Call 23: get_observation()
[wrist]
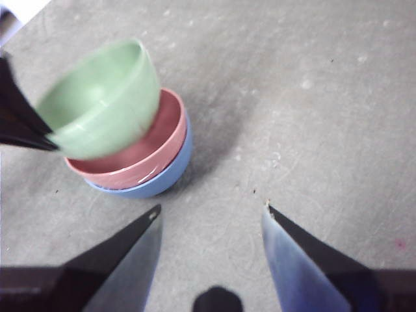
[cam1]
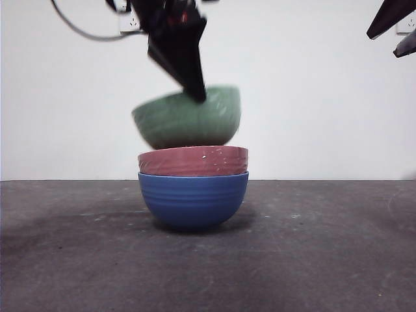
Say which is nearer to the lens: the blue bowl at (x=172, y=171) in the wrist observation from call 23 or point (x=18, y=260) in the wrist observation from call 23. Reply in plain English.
Looks like the blue bowl at (x=172, y=171) in the wrist observation from call 23.

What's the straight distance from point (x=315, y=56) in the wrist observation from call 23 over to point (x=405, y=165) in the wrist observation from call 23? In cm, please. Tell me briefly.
Close to 22.0 cm.

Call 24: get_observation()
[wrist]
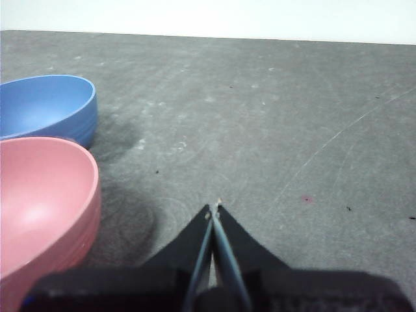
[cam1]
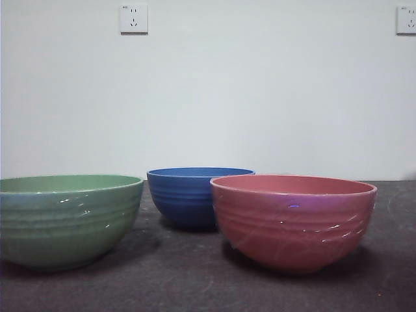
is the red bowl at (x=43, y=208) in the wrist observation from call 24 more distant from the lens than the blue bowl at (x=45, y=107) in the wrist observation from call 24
No

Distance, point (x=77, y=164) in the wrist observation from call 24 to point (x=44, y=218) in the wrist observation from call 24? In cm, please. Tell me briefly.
Close to 6.5 cm.

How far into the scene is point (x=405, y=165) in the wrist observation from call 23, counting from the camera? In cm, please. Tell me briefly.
Looks like 33.7 cm.

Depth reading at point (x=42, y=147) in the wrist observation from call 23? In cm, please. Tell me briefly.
About 27.0 cm.

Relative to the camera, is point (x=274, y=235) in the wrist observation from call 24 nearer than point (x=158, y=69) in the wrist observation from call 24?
Yes

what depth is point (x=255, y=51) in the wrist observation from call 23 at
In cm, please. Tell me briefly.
Approximately 51.0 cm.

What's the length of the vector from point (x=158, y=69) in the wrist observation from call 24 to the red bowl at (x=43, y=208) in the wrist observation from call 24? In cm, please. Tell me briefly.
Approximately 39.7 cm.

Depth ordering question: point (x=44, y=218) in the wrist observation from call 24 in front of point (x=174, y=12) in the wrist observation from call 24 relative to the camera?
Yes

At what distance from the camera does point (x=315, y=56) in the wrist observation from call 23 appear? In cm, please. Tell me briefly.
About 46.6 cm.

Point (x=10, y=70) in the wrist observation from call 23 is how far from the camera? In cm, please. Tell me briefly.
Looks like 25.6 cm.

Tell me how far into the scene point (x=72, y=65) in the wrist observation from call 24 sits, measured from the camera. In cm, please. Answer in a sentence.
I'd estimate 62.8 cm.

